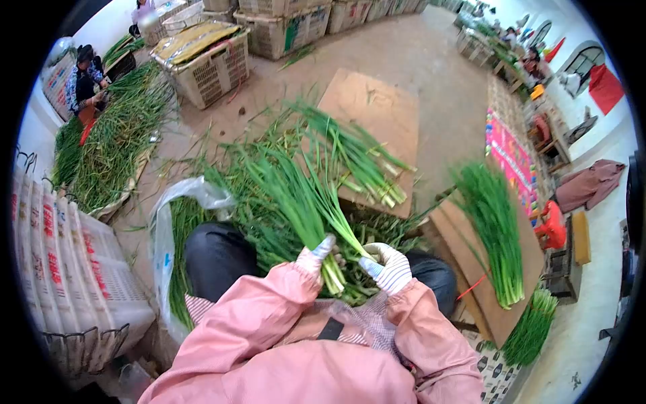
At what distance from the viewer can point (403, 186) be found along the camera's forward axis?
0.548m

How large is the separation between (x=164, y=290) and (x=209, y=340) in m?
0.454

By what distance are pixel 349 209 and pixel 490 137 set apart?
5.041 ft

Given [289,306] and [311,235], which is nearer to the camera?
[289,306]

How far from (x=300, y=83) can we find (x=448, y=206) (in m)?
1.062

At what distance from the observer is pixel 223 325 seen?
9.47 inches

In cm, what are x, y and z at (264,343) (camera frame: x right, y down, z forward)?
(-10.8, 23.5, 27.8)

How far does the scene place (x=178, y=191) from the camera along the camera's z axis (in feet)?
1.744

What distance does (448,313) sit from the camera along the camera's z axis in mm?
734

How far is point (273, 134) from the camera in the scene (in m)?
0.959

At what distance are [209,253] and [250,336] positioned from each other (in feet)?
0.584

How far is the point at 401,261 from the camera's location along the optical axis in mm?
346

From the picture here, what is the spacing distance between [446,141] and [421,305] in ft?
3.832

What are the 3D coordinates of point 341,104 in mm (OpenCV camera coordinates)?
(41, -323, 628)

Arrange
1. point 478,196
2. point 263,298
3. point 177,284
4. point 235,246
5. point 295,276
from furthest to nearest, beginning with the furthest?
point 177,284 → point 478,196 → point 235,246 → point 295,276 → point 263,298

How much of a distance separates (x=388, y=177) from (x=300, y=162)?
0.235m

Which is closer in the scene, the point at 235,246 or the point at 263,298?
the point at 263,298

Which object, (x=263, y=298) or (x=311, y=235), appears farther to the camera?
(x=311, y=235)

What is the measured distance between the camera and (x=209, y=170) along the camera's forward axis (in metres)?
0.842

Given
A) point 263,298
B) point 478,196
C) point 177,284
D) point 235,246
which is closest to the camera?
point 263,298

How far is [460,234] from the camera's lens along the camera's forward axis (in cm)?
48.5

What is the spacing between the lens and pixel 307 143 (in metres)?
0.552

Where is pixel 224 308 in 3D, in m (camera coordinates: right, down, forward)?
(-0.168, 0.171, 0.273)
